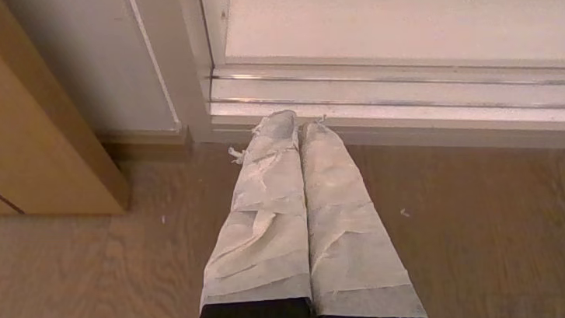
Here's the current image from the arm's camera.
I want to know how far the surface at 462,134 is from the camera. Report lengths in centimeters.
about 79.1 centimeters

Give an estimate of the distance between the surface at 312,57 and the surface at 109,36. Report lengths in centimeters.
about 34.2 centimeters

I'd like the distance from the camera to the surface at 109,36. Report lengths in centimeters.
about 53.6 centimeters

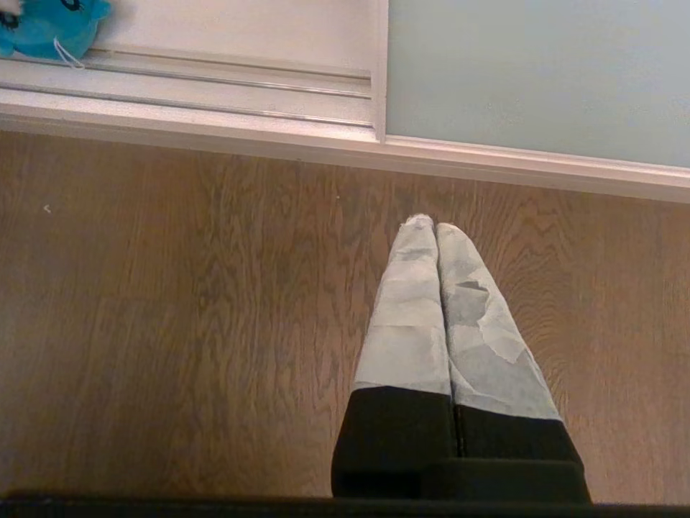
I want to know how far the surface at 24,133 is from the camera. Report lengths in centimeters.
about 72.0 centimeters

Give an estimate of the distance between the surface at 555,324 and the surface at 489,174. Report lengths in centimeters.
about 23.7 centimeters

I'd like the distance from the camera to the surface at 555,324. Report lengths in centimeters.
about 63.8 centimeters

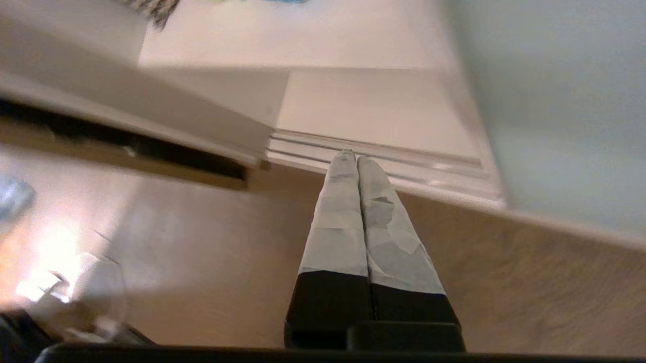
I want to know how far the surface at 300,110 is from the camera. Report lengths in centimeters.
about 102.4 centimeters

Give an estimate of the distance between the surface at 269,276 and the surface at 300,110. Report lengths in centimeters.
about 55.9 centimeters

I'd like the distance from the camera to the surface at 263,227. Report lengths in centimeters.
about 112.5 centimeters

